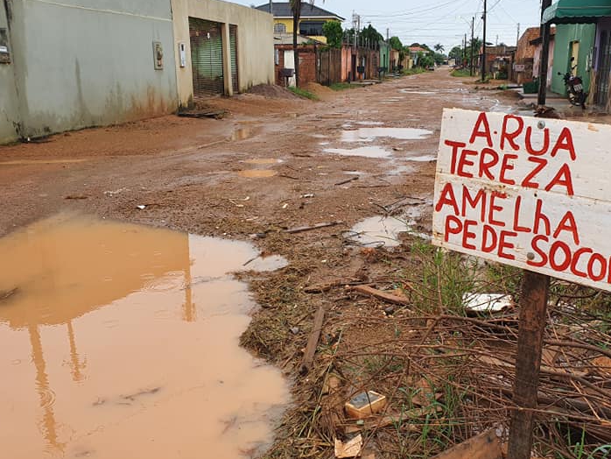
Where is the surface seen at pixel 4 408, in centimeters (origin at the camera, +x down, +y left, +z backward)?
(101, 169, -363)

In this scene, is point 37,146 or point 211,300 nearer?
point 211,300

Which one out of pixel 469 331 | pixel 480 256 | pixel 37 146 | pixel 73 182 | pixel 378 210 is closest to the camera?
pixel 480 256

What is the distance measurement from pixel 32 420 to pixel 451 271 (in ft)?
8.57

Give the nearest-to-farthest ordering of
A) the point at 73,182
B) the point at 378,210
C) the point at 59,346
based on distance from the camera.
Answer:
the point at 59,346, the point at 378,210, the point at 73,182

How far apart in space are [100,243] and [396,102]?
21.6 meters

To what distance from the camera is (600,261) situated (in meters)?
2.08

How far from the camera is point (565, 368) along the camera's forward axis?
10.1 feet

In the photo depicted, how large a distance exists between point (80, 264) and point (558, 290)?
13.9 ft

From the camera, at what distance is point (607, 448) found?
256cm

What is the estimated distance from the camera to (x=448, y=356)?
2796mm

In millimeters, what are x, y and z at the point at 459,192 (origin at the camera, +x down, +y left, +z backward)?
(-142, -586, -2368)

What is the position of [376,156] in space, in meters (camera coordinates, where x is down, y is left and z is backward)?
(-1.35, -1.32, -11.58)

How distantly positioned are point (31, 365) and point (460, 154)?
3.15 metres

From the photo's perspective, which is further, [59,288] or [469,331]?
[59,288]

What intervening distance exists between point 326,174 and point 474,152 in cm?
740

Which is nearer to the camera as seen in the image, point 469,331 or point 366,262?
point 469,331

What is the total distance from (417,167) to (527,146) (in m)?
8.20

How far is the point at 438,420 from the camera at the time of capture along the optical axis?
292cm

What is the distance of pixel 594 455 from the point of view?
8.39 ft

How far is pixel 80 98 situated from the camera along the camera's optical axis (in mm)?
15182

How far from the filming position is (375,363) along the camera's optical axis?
3568mm

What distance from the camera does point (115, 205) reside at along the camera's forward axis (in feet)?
26.5
